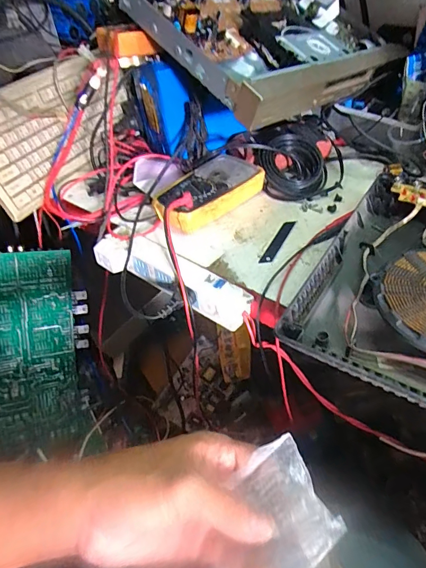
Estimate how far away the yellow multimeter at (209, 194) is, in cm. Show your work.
Edges: (170, 225), (261, 168)
True size ≈ 15.9 cm
Size in pixels = √((261 − 170)² + (225 − 168)²) = 107 px
Focal length ≈ 390 px
Depth = focal length × true size ÷ size in pixels = 390 × 15.9 ÷ 107 = 58.0 cm
